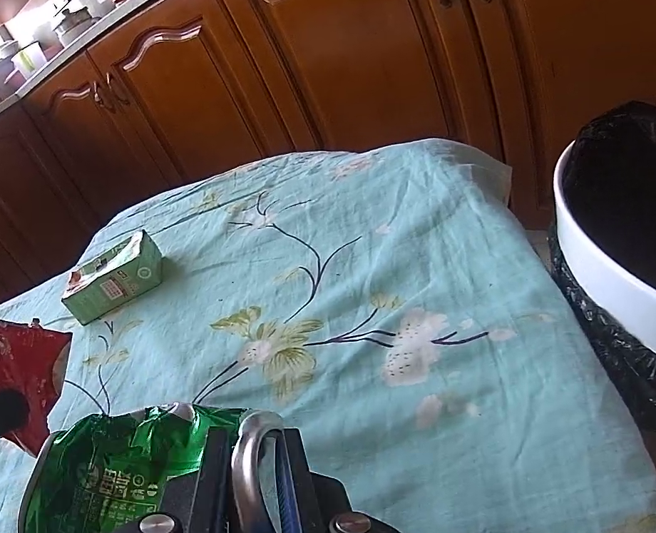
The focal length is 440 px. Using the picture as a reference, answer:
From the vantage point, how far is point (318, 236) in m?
0.308

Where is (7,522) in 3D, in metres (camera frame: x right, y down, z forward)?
(-0.191, 0.153, 0.179)

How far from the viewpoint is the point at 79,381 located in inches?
10.61

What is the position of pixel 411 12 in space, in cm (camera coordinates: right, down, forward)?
(16.5, -45.0, 67.8)

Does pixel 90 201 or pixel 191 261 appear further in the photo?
pixel 90 201

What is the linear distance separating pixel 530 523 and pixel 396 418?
0.072 m

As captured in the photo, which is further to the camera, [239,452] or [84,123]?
[84,123]

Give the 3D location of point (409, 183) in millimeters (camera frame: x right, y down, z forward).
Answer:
(62, -62, 321)

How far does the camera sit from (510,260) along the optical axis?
0.725 ft

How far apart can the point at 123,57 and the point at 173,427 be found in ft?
3.623

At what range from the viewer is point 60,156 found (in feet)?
4.229

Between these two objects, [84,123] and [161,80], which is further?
[84,123]

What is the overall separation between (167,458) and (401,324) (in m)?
0.131

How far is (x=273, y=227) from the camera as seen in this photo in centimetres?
33.4

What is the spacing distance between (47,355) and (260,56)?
2.705 feet

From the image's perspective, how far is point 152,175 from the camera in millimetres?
1211

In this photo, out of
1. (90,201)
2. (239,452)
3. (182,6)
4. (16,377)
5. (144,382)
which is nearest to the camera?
(239,452)

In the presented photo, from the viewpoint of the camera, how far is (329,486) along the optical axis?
0.295 ft

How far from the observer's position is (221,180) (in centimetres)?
63.1

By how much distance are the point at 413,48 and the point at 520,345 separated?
70.2 cm

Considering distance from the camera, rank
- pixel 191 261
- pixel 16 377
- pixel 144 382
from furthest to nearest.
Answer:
pixel 191 261, pixel 144 382, pixel 16 377

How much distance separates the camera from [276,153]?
3.320ft

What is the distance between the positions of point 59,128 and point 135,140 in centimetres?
34.3
